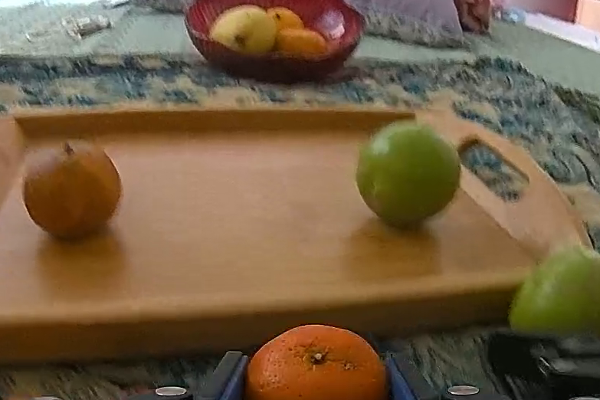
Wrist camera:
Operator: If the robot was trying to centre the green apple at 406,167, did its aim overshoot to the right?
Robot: no
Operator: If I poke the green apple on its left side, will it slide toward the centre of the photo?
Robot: no
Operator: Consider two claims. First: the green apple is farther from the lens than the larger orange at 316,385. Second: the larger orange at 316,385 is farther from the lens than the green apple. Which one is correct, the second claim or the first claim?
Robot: the first claim
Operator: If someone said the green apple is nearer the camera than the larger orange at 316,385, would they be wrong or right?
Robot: wrong
